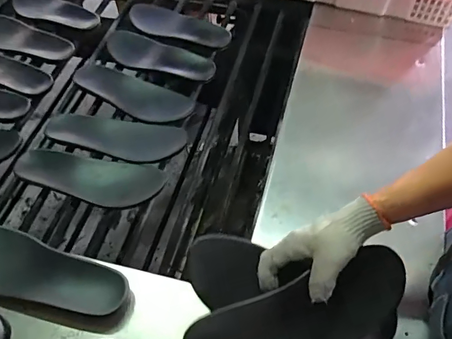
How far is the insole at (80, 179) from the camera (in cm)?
70.4
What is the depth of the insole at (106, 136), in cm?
75.6
